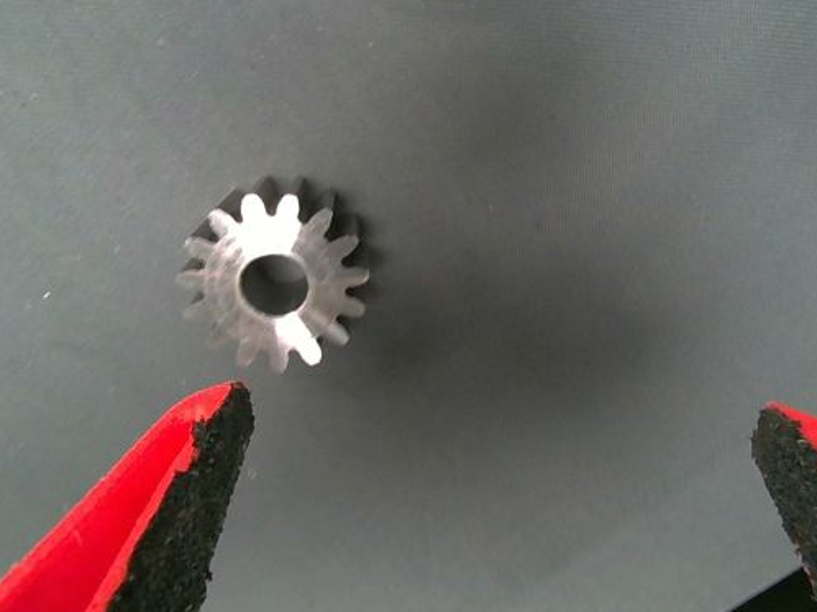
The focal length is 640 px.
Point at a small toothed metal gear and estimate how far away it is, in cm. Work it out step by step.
Location: (264, 233)
Opposite edges: (209, 219), (347, 340)
Span in pixels = √((347 − 209)² + (340 − 219)²) = 184 px
Real span ≈ 4.0 cm
Depth = focal length × real span / span in pixels = 640 × 4.0 / 184 = 13.9 cm
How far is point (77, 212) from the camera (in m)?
0.154
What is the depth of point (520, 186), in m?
0.166
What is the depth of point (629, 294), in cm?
17.8
